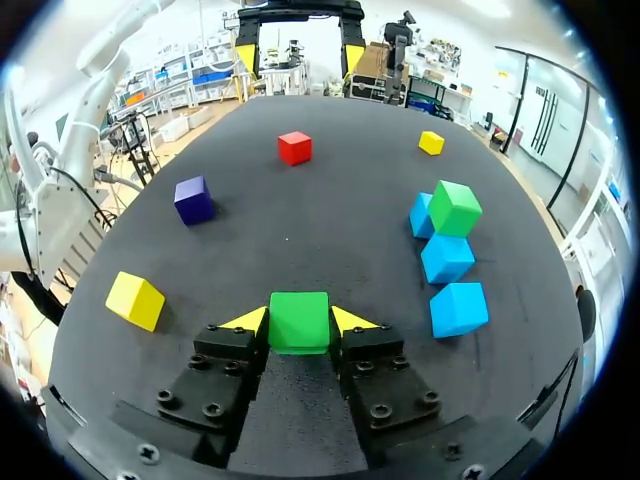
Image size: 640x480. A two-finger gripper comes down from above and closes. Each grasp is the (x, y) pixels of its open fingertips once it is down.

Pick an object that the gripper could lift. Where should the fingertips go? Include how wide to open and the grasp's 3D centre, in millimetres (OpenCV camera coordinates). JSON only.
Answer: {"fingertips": [[416, 189], [475, 267]], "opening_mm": 89, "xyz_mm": [111, -8, 143]}

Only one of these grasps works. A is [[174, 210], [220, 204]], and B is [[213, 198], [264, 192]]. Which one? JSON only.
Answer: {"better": "A", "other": "finger_hits_object"}

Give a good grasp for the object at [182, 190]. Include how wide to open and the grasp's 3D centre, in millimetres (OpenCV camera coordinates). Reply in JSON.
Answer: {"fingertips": [[173, 214], [222, 198]], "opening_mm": 53, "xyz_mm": [-106, -26, 185]}

